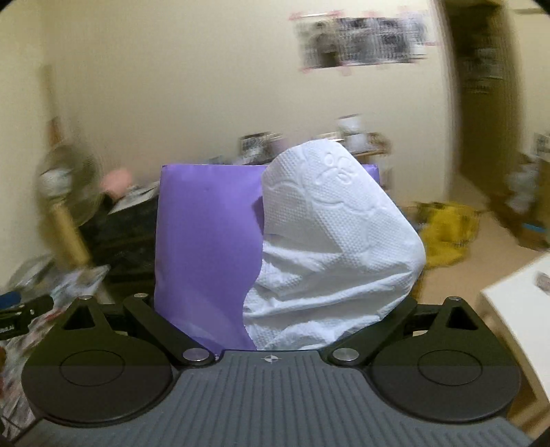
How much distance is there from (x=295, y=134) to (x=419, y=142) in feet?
2.498

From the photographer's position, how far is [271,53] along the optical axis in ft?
3.459

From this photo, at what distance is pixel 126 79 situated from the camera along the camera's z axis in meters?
1.040

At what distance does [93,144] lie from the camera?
117.4 centimetres

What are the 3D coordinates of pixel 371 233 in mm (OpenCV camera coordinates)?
(31, 4, 76)

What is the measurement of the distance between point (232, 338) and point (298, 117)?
127.3 cm

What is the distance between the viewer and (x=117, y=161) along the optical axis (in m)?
1.238

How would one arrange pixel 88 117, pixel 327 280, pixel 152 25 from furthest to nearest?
pixel 88 117
pixel 152 25
pixel 327 280

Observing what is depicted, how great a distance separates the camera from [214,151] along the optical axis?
1.265 meters

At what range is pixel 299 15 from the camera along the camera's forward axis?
3.149ft

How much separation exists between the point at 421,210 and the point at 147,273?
1.621 meters

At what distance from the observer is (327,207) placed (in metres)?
0.076

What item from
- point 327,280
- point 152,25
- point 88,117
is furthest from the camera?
point 88,117

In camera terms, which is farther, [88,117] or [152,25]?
[88,117]

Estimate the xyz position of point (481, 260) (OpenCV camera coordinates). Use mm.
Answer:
(1380, 272, 1263)

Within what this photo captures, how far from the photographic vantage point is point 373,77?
44.22 inches

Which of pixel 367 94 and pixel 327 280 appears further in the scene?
pixel 367 94

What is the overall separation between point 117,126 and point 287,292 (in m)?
1.475

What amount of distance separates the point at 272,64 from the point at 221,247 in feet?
4.124

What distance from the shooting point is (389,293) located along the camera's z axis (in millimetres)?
73

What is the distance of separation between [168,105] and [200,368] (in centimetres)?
134.8

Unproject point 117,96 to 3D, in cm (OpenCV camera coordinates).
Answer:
(-84.0, -66.1, 107.5)
